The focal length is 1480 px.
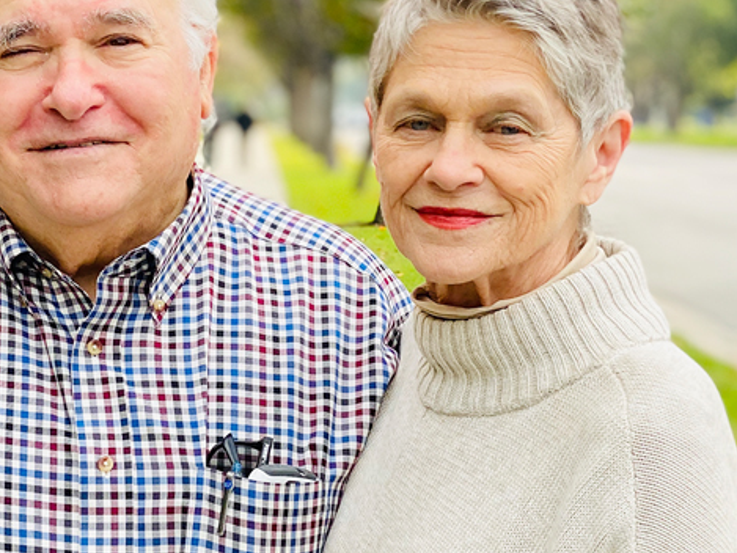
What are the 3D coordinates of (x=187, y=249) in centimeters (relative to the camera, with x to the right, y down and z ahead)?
(-25, -4, 203)

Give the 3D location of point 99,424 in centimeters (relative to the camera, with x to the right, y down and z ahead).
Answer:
(-35, 19, 191)

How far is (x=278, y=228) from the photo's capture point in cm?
217

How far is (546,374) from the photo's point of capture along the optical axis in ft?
5.73

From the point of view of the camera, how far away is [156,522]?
191 cm

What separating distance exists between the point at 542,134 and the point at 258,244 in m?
0.55

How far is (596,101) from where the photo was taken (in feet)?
5.79

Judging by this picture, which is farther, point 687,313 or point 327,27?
point 327,27

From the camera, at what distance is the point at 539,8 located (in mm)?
1691

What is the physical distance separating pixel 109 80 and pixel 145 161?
12 cm

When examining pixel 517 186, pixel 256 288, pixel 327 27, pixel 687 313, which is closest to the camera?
pixel 517 186

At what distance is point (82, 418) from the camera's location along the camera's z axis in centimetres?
190

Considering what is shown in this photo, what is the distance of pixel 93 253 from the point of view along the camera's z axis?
199 cm

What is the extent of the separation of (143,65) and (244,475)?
21.9 inches

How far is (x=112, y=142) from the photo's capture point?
1.90 m

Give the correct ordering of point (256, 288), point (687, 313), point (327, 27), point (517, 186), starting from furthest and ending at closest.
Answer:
1. point (327, 27)
2. point (687, 313)
3. point (256, 288)
4. point (517, 186)

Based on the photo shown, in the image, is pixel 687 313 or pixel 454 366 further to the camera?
pixel 687 313

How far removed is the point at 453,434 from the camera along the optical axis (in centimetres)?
183

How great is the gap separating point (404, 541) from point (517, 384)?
0.24m

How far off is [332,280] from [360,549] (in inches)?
16.6

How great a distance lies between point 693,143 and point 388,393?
2483 inches

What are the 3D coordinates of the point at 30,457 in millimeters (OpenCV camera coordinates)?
(-440, 237, 1894)

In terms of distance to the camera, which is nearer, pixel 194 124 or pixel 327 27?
pixel 194 124
